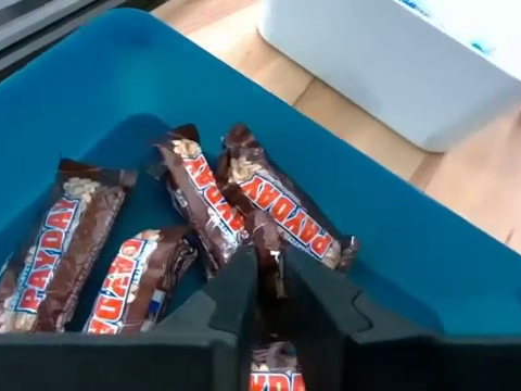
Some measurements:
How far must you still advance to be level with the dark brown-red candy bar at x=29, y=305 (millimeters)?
30
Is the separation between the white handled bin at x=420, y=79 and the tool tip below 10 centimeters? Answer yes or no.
No.
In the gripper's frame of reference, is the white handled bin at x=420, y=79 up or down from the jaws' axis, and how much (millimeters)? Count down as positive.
-51
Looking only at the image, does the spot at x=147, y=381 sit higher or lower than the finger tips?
Lower.
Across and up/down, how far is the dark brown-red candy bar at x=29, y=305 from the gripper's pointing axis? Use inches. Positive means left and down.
4.0, 1.6
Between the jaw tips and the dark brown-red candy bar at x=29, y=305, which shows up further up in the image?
The jaw tips.
